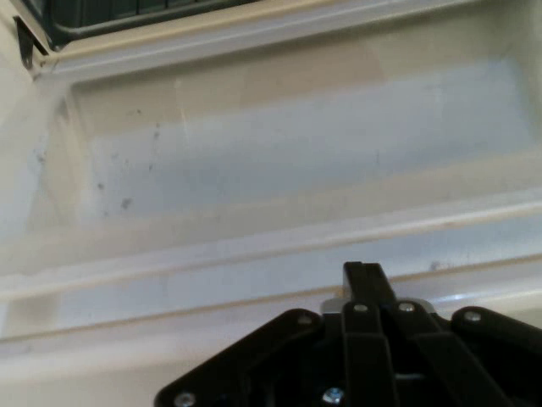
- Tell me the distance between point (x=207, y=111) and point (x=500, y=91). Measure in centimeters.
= 20.9
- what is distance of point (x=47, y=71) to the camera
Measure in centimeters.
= 40.7
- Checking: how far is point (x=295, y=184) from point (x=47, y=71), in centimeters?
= 21.9
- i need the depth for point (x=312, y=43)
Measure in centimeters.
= 39.0
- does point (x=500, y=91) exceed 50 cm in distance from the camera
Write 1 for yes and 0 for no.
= 0
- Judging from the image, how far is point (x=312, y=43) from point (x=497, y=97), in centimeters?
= 13.8
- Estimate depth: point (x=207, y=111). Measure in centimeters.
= 39.1
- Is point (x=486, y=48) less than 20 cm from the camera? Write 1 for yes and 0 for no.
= 0
